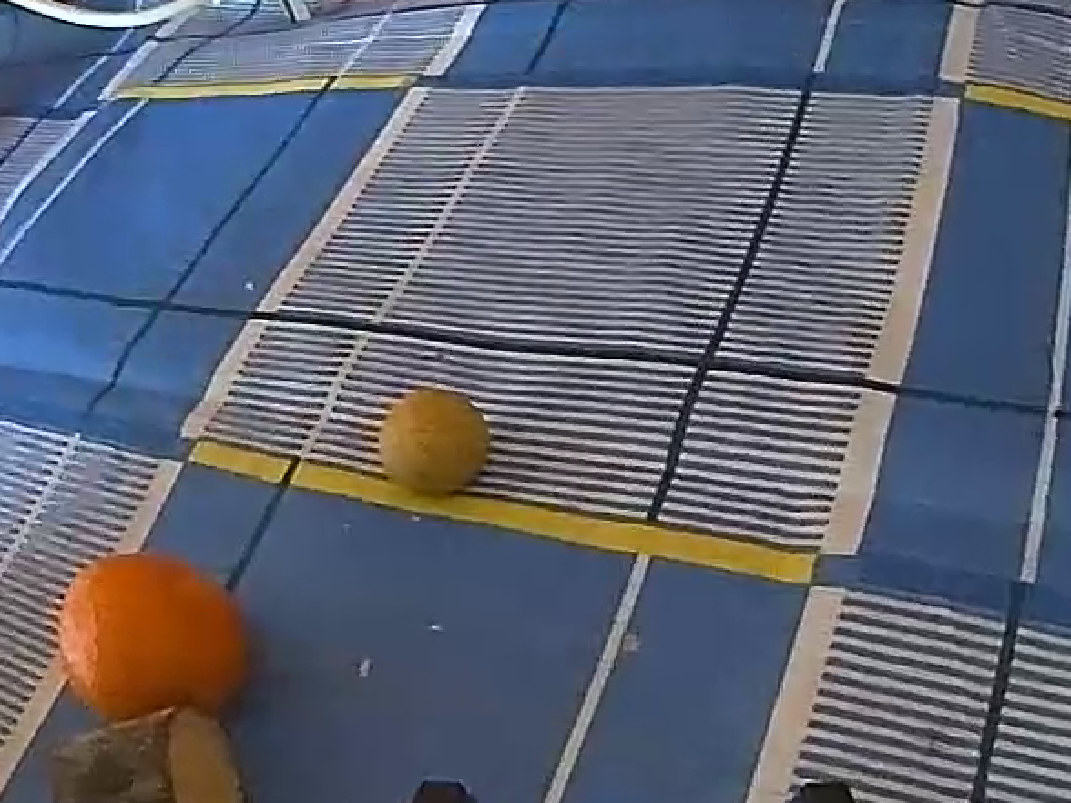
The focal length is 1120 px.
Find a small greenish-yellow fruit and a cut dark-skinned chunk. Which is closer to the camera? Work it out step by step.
Small greenish-yellow fruit: pixel (432, 437), depth ≈ 24.3 cm
Cut dark-skinned chunk: pixel (155, 802), depth ≈ 18.7 cm
Comparison: 18.7 < 24.3
Closer to the camera: cut dark-skinned chunk
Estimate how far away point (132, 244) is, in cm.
33.9
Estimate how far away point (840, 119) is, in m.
0.295
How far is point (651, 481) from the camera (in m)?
0.242
